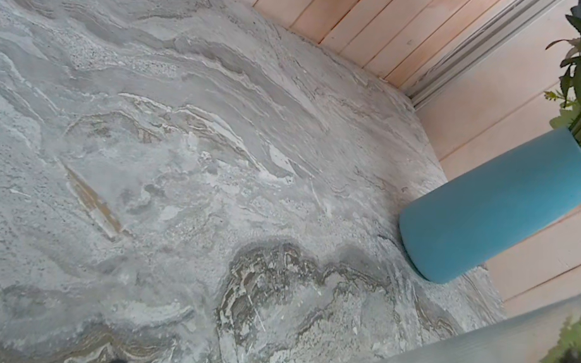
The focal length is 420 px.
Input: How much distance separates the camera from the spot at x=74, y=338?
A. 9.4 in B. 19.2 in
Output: A. 9.4 in
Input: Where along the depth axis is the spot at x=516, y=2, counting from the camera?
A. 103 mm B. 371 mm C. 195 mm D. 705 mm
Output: D. 705 mm
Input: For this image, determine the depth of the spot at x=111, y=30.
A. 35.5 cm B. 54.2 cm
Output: A. 35.5 cm
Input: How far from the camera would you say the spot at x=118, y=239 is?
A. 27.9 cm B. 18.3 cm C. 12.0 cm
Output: A. 27.9 cm
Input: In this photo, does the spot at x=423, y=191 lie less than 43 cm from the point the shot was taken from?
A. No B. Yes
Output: A. No
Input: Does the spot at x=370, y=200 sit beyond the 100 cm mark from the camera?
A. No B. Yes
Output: A. No
